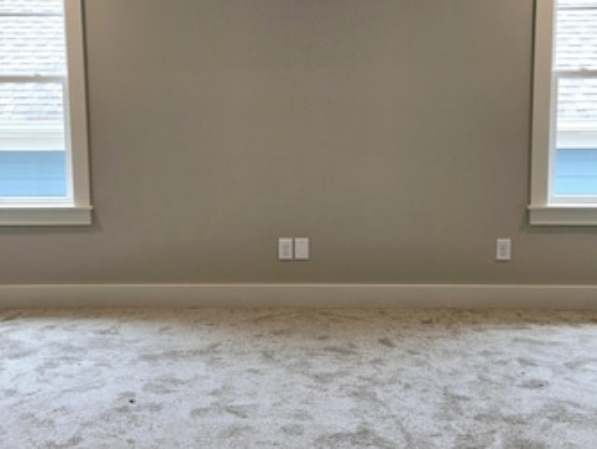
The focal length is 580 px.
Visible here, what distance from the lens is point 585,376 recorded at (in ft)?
8.58

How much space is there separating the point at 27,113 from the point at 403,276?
2481mm

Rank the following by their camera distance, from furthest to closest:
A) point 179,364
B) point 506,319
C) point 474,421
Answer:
point 506,319 → point 179,364 → point 474,421

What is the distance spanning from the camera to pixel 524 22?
3.22 metres

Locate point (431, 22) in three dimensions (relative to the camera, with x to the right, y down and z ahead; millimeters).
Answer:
(773, -1176, 3255)

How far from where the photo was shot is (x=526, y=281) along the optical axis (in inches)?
138

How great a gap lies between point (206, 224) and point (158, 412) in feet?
4.60

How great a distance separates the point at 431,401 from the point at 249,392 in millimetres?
755

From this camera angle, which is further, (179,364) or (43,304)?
(43,304)

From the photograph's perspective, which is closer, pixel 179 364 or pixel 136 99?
pixel 179 364

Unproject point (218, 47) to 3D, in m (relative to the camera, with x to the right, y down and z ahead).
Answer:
(-0.47, -1.05, 3.33)

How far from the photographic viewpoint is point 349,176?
3453 millimetres

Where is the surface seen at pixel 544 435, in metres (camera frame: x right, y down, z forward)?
(0.89, 0.76, 2.15)

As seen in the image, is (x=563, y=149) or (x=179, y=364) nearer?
(x=179, y=364)

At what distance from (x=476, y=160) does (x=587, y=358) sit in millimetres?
1225

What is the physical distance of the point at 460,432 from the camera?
2.18 metres

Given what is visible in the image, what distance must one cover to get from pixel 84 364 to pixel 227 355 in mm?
672

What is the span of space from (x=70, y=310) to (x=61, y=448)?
1.56 m

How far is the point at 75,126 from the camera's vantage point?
135 inches

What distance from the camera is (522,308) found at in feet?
11.4

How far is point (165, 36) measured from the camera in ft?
10.9

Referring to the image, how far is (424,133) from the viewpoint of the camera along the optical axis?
3380 mm

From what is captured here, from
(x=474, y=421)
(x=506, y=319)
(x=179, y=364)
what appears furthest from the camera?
(x=506, y=319)
